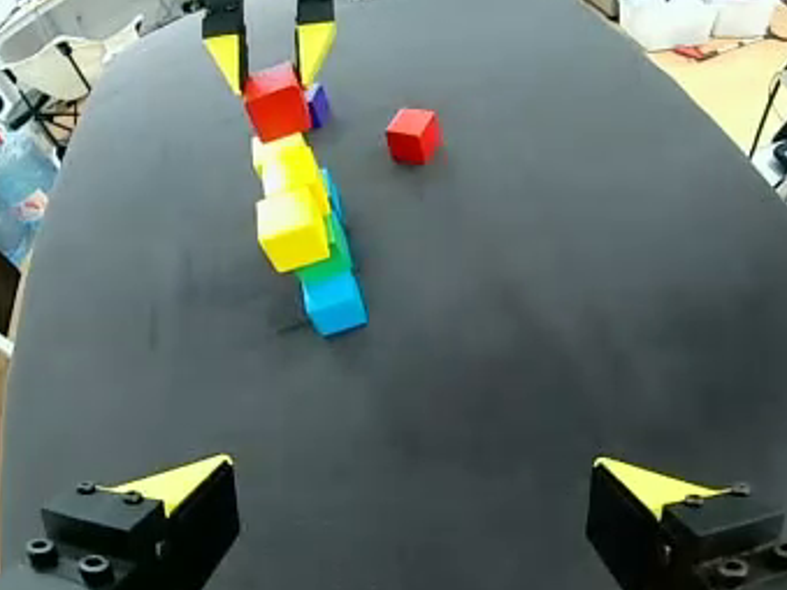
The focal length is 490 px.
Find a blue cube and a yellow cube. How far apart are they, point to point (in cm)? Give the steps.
Blue cube: pixel (333, 300), depth ≈ 28.6 cm
Yellow cube: pixel (291, 228), depth ≈ 24.3 cm
Offset across the image ≈ 4.1 cm
Depth offset = 28.6 - 24.3 = 4.3 cm
Distance = sqrt(offset across the image^2 + depth offset^2) = sqrt(4.1^2 + 4.3^2) = 5.9 cm
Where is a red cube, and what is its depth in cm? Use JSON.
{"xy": [277, 108], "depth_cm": 24.7}
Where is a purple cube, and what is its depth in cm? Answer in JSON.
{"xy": [323, 108], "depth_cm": 42.4}
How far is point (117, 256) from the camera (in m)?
0.389
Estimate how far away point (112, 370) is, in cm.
32.3
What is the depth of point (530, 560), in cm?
21.9
